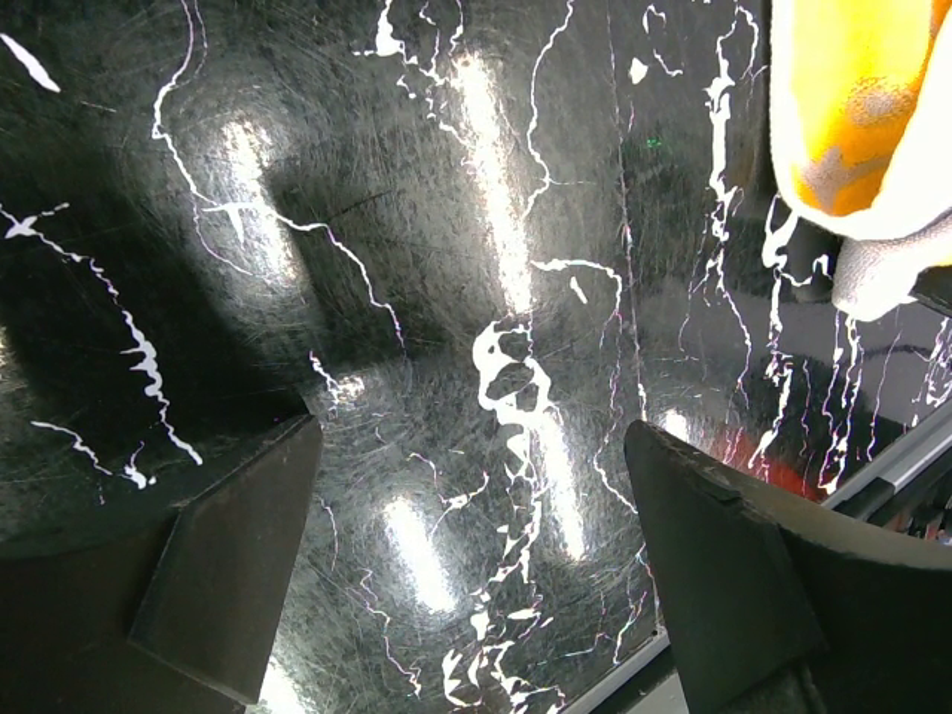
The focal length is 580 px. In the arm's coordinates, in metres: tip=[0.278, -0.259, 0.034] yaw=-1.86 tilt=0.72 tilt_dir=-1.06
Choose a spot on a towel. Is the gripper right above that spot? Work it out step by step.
Towel: at (860, 67)
Where the gripper would land: (427, 402)
Gap right in the picture: about 0.162 m
Gap up in the picture: about 0.097 m
Picture right, in the arm's axes = (cos(yaw), sin(yaw)) = (cos(-1.86), sin(-1.86)) = (-0.285, -0.958)
Picture up, in the arm's axes = (-sin(yaw), cos(yaw)) = (0.958, -0.285)
Move = gap right * picture right + gap up * picture up = 0.162 * (-0.285, -0.958) + 0.097 * (0.958, -0.285) = (0.047, -0.183) m
Goal = tip + move = (0.278, -0.259) + (0.047, -0.183) = (0.325, -0.442) m
Distance to move = sqrt(0.047^2 + (-0.183)^2) = 0.189 m
Lined up (within 0.02 m)? 0.189 >= 0.02, so no
